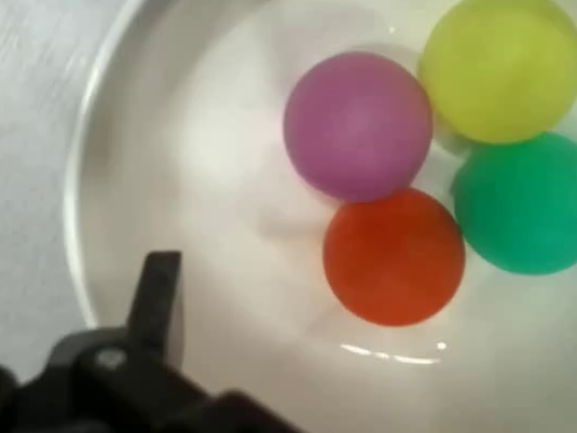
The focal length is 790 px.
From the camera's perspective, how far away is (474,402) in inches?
10.01

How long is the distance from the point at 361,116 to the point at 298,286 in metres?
0.07

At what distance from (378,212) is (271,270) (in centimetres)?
4.1

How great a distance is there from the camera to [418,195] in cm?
23.9

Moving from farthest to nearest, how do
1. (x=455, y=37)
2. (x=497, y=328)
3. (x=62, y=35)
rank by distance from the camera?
(x=497, y=328) > (x=62, y=35) > (x=455, y=37)

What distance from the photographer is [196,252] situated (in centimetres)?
24.1

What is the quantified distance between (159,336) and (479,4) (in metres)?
0.13

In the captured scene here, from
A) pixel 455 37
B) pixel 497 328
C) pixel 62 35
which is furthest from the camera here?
pixel 497 328

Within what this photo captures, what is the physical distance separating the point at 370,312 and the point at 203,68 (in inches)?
3.50

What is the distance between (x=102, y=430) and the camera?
10.8cm

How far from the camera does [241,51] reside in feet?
0.71

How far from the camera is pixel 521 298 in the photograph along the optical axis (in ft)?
0.85

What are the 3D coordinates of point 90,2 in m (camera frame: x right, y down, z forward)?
(-0.059, -0.064, 0.230)

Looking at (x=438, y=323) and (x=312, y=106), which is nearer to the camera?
(x=312, y=106)

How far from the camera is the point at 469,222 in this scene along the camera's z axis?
9.10 inches

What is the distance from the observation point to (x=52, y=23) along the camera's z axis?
0.762 feet

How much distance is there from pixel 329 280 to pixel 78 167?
98 millimetres

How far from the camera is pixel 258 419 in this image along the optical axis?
96mm

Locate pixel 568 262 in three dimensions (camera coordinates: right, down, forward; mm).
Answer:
(78, 13, 226)

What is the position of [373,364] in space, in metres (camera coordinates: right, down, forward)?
(0.027, 0.048, 0.264)

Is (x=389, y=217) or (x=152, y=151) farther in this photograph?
(x=389, y=217)

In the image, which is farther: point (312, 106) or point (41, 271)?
point (41, 271)
